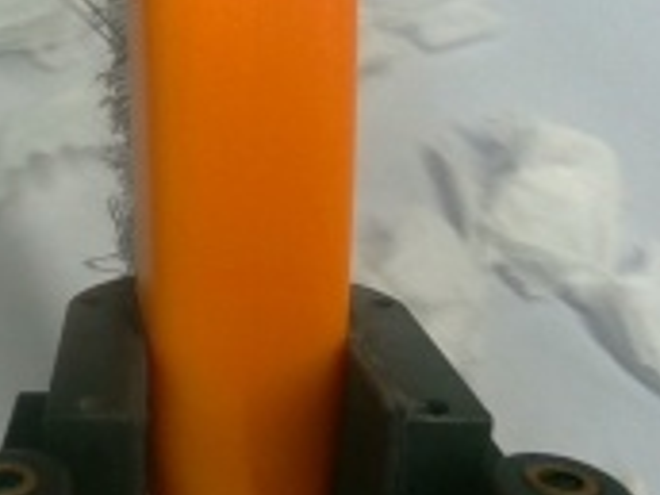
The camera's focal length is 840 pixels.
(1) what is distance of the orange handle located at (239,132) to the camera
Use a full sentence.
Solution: Seen from the camera, the orange handle located at (239,132) lies at a depth of 8.4cm.
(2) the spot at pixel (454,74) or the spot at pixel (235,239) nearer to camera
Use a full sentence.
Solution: Measured from the camera, the closer of the spot at pixel (454,74) and the spot at pixel (235,239) is the spot at pixel (235,239).
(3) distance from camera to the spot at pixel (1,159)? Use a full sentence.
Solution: In this image, the depth of the spot at pixel (1,159) is roughly 23.2cm.
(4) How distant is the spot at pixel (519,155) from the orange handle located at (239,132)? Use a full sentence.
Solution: The distance of the orange handle located at (239,132) from the spot at pixel (519,155) is about 18.7cm.
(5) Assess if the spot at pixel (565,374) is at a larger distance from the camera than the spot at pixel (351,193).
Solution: Yes
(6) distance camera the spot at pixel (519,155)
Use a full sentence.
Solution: From the look of it, the spot at pixel (519,155) is 26.0cm from the camera.
